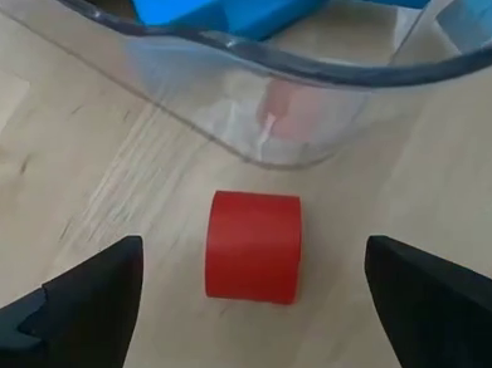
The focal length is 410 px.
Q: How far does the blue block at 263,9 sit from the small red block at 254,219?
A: approx. 7.2cm
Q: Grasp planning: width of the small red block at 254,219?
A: approx. 2.8cm
